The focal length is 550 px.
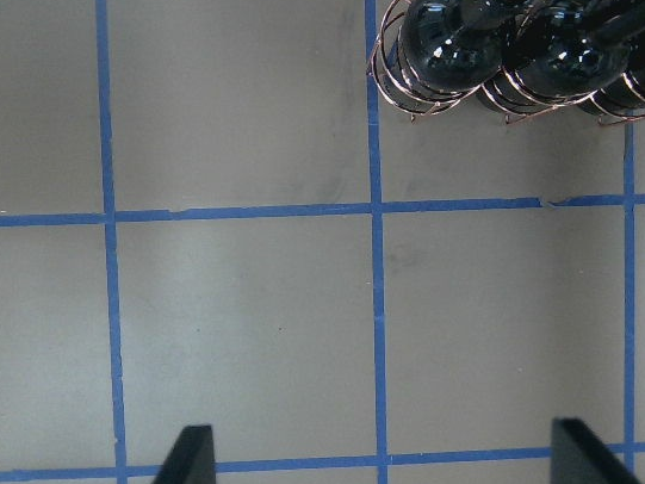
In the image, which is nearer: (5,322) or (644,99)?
(644,99)

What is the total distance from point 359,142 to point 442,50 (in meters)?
0.183

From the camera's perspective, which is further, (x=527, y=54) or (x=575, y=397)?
(x=575, y=397)

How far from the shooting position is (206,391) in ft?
1.712

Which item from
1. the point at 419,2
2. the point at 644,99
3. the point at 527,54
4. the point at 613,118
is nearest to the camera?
the point at 419,2

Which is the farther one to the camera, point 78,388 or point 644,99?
point 78,388

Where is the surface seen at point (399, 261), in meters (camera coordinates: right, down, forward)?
(0.072, 0.018, 0.511)

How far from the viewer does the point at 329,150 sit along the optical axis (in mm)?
504

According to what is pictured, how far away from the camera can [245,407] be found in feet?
1.715

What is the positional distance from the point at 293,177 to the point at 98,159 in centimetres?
17.8

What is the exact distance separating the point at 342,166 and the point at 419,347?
7.24 inches

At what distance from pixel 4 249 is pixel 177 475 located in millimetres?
472

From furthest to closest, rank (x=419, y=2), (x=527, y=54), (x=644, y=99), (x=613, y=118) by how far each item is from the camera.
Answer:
(x=613, y=118) → (x=644, y=99) → (x=527, y=54) → (x=419, y=2)

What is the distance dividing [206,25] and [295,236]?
0.678 ft

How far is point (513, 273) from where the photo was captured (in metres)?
0.511

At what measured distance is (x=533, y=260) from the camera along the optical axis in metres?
0.510

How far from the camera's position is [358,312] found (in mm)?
515

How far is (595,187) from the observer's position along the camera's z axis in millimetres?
504

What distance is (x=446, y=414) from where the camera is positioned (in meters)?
0.522

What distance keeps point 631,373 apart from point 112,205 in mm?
511

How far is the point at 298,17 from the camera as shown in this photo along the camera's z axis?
495mm

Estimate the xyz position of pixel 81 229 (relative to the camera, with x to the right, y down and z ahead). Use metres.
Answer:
(-0.220, -0.012, 0.511)

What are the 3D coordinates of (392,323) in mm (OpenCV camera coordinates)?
(66, 76, 515)
